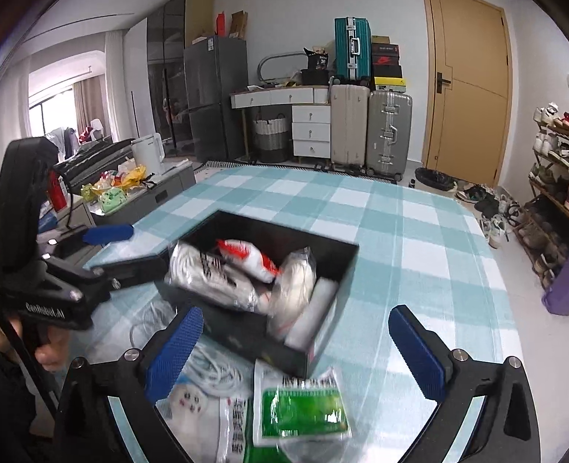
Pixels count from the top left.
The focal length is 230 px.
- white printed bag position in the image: <201, 406>
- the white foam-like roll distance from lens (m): 0.19
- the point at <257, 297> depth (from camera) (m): 0.23
